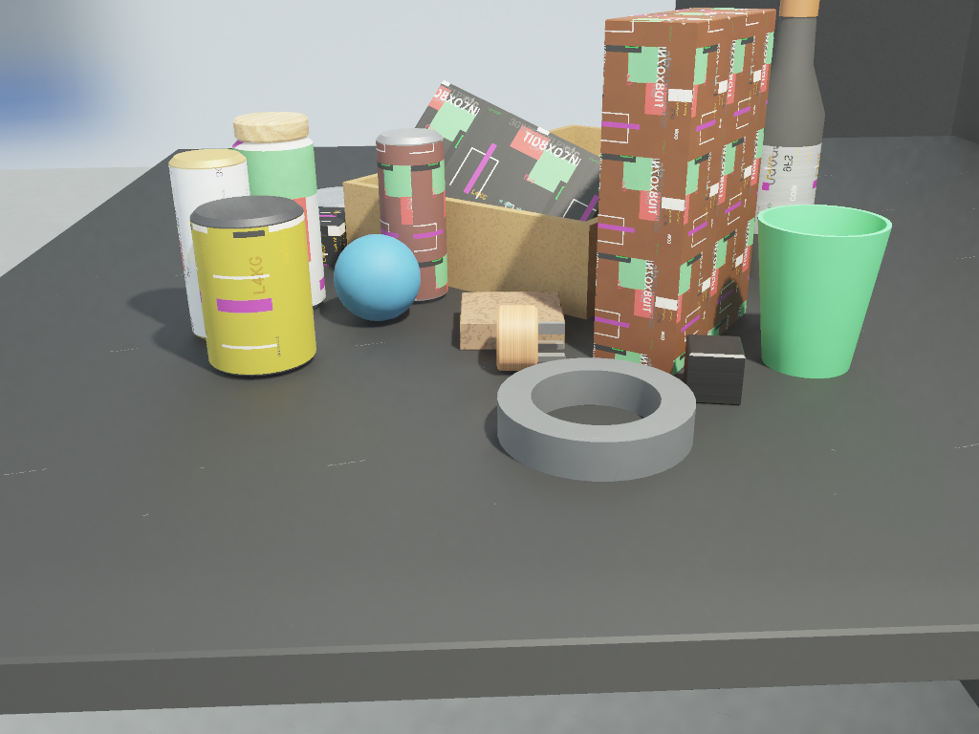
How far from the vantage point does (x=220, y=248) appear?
607mm

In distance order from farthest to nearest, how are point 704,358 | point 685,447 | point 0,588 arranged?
point 704,358 > point 685,447 > point 0,588

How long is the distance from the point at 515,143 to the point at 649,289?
0.239 meters

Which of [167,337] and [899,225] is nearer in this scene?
[167,337]

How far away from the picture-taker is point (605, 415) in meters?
0.589

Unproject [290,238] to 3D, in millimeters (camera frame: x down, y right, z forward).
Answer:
(-84, -130, 620)

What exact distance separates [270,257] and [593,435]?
245 mm

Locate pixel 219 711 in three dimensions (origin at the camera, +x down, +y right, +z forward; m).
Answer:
(0.520, -0.408, 1.441)

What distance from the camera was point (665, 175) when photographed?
1.949 feet

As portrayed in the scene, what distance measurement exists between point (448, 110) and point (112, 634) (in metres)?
0.549

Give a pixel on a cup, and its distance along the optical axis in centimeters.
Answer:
(815, 285), 60.4 centimeters

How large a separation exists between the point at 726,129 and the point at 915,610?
0.340 m

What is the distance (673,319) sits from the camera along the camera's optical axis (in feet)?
2.052

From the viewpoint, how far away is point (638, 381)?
0.582 meters

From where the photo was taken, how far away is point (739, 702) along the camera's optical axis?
4.746ft

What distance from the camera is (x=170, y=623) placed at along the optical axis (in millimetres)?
409

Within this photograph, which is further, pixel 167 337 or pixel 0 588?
pixel 167 337

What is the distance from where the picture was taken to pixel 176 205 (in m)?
0.672
